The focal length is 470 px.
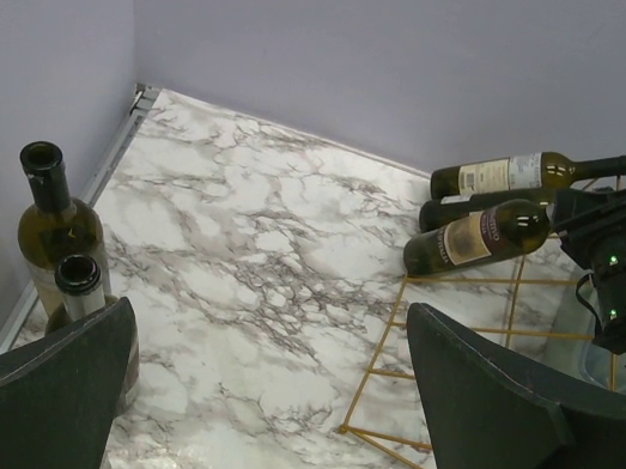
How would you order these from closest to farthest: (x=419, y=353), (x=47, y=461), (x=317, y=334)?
(x=47, y=461) → (x=419, y=353) → (x=317, y=334)

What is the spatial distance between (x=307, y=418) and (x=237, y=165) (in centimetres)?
41.8

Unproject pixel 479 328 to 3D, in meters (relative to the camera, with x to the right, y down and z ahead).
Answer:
(0.261, 0.148, 0.742)

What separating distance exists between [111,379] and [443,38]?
28.53 inches

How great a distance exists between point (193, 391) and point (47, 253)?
0.252m

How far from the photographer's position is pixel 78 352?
0.106 metres

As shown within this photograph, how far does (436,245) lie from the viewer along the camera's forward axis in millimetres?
701

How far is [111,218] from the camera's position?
661 mm

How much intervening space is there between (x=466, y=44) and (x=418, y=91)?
0.102 meters

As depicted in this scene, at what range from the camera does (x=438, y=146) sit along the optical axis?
0.874 meters

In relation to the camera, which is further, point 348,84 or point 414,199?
point 414,199

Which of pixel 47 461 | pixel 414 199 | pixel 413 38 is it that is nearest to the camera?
pixel 47 461

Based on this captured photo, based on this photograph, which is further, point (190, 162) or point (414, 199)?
point (414, 199)

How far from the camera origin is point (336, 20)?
2.356 ft

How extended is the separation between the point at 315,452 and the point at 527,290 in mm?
478

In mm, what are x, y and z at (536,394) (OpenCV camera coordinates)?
(37, 26, 77)

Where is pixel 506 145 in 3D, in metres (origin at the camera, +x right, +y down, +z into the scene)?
(0.343, -0.158, 0.852)

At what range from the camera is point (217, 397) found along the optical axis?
0.565 metres

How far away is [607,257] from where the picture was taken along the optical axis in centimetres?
46.1

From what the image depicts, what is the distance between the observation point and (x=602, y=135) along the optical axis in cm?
81.0

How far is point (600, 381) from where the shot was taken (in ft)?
1.941

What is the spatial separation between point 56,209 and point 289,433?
372mm

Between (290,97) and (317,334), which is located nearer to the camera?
(317,334)
